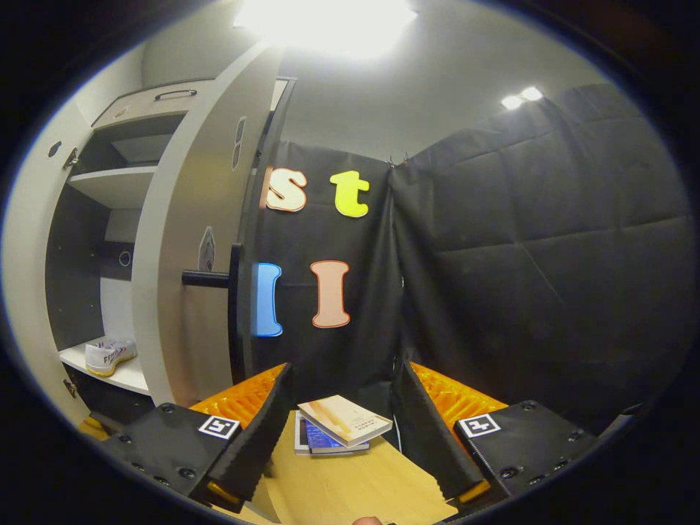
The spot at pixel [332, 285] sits 96.2 centimetres from the camera.
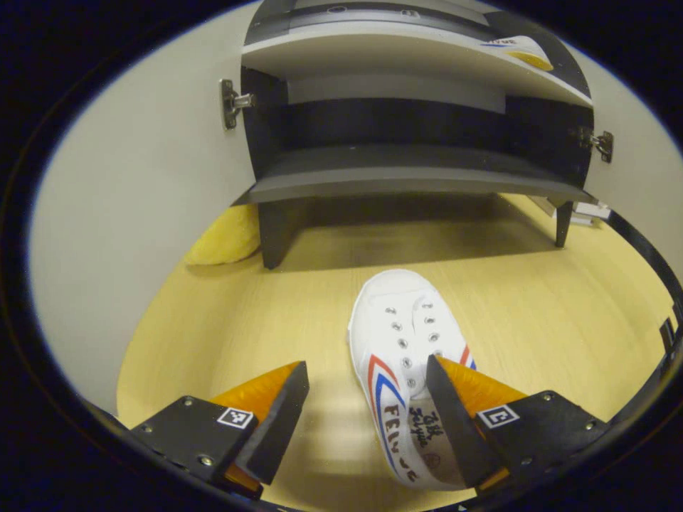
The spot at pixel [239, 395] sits 8.7 centimetres from the camera.
